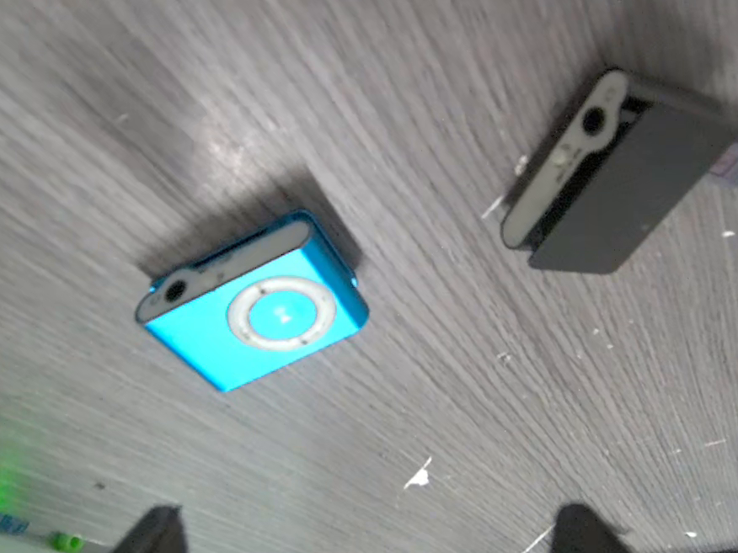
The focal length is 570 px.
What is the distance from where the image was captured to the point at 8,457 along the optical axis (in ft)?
0.498

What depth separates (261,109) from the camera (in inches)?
3.71

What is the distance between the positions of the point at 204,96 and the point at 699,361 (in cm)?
17.2

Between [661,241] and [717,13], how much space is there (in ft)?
0.185

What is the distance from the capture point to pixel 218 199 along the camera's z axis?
0.106 meters

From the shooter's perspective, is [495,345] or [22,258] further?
[495,345]

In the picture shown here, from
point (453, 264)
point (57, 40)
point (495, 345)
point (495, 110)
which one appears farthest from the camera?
point (495, 345)

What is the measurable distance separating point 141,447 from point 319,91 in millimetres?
114

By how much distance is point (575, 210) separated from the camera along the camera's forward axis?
0.106m

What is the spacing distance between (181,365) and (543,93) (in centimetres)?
10.0

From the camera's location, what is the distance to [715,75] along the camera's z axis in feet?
0.350

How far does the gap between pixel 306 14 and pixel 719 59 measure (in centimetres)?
7.7

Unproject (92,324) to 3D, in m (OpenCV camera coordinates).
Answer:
(-0.060, 0.009, 0.123)

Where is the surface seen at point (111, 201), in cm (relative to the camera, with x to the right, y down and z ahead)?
(-4.7, -1.3, 10.1)

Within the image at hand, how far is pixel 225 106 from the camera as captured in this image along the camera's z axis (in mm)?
93

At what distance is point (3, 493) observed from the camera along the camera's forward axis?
16.4 cm

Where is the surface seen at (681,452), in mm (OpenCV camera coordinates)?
(126, 65, 238)

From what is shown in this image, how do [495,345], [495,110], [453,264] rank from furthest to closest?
[495,345], [453,264], [495,110]

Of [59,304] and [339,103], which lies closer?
[339,103]

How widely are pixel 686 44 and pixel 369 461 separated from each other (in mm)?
144

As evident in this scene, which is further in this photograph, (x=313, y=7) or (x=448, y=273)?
(x=448, y=273)

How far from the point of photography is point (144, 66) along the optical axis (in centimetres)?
8.5

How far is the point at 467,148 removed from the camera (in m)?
0.108
